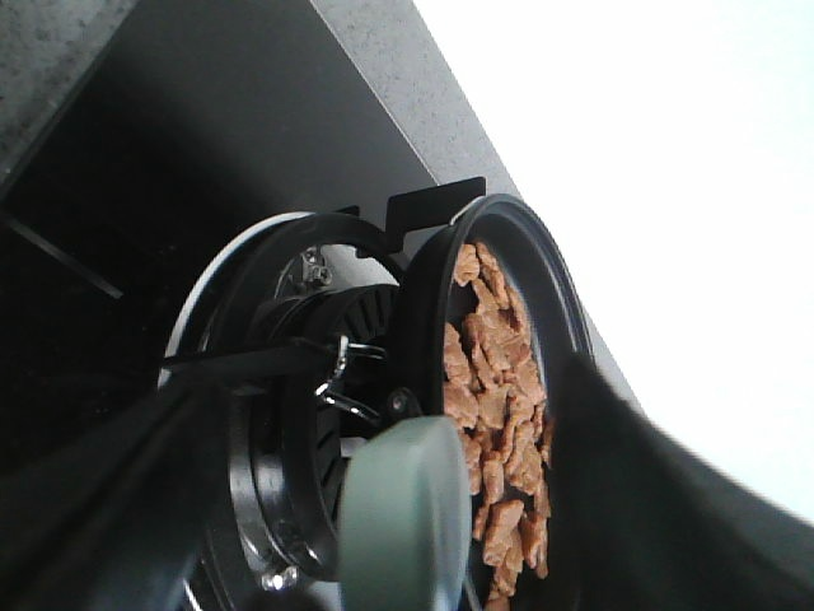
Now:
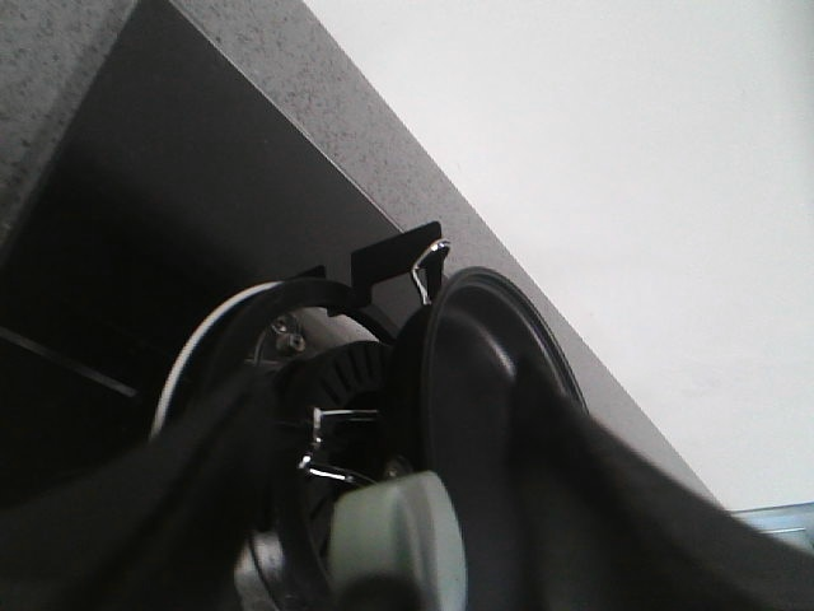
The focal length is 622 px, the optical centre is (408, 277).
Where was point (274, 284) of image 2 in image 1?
[307, 214]
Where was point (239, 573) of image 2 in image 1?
[237, 491]
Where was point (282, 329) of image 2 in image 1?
[312, 260]
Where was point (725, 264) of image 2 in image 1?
[757, 274]
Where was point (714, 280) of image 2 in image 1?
[742, 289]
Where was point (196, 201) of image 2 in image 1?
[243, 116]
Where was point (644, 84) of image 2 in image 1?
[712, 73]
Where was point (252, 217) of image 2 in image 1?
[296, 143]
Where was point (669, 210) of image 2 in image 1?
[711, 210]
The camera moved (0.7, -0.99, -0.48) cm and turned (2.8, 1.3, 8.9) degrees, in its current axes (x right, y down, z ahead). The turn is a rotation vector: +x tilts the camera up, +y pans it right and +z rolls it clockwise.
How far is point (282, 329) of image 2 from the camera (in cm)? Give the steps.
Match in image 1: (312, 260)
Lens distortion: small
Without the rotation = (312, 260) rotated by (-2.8, -1.3, -8.9) degrees = (298, 306)
Disparity in y = 306 - 329 = -23 px
Pixels from centre = 306 - 277 = 29 px
Depth = (focal length × move down - pixels from centre × move ahead) / disparity = (622 × (-0.99) - 29 × (-0.48)) / (-23) = (-615.78 - (-13.92)) / (-23) = -601.86 / (-23) = 26.2 cm
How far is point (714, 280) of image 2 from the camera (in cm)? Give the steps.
Match in image 1: (742, 289)
Lens distortion: small
Without the rotation = (742, 289) rotated by (-2.8, -1.3, -8.9) degrees = (724, 269)
Disparity in y = 269 - 280 = -11 px
Pixels from centre = 269 - 277 = -8 px
Depth = (focal length × move down - pixels from centre × move ahead) / disparity = (622 × (-0.99) - (-8) × (-0.48)) / (-11) = (-615.78 - 3.84) / (-11) = -619.62 / (-11) = 56.3 cm
